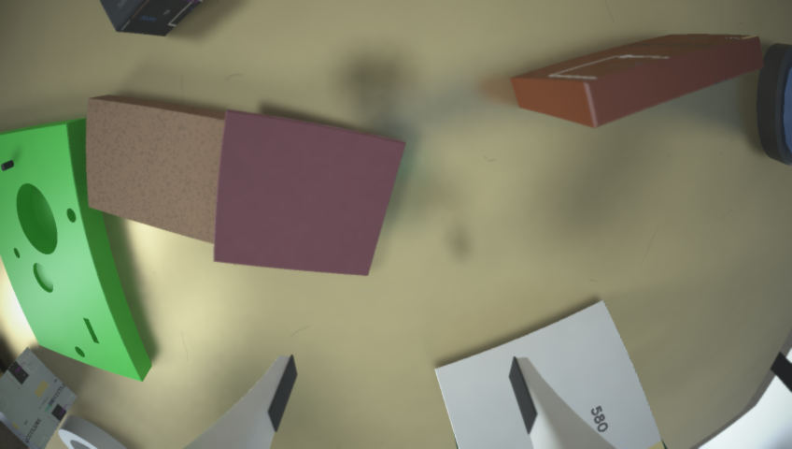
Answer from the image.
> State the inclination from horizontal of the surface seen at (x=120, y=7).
0 degrees
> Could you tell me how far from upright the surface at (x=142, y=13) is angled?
0 degrees
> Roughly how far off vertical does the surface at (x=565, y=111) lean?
0 degrees
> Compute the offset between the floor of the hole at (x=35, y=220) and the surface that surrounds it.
1.5 cm
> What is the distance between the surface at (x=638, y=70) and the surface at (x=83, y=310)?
28.8 cm
